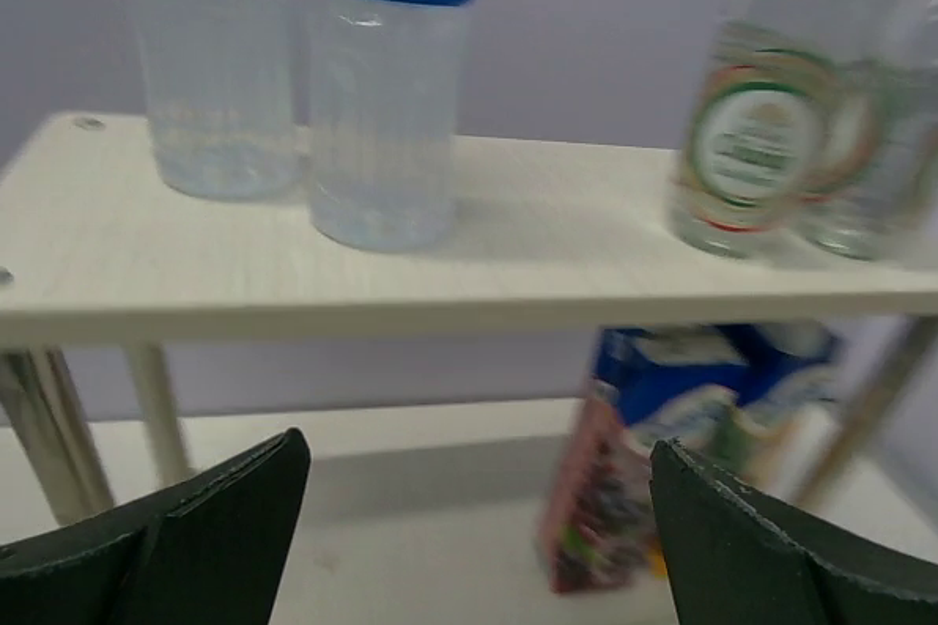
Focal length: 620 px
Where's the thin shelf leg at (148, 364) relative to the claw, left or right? left
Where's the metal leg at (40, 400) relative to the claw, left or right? left
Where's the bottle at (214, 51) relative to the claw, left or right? left
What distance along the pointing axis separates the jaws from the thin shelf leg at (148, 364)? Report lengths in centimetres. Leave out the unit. 17.8
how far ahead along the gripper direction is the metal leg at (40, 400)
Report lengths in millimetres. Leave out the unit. 51
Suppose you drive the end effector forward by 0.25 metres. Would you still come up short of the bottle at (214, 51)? no
